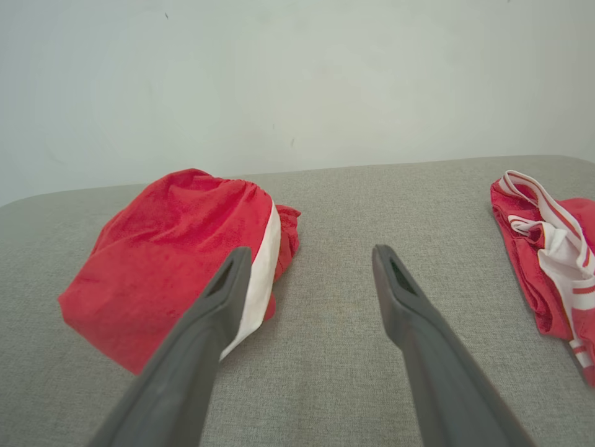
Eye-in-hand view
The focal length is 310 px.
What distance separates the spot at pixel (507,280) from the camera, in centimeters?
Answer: 21.6 centimeters
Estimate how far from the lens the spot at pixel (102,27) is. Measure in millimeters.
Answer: 586 millimeters
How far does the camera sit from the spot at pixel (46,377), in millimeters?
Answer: 225 millimeters
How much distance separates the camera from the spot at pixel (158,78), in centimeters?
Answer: 61.4 centimeters
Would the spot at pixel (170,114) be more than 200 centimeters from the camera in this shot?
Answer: Nope
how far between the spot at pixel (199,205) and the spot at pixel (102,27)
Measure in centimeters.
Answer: 56.4 centimeters
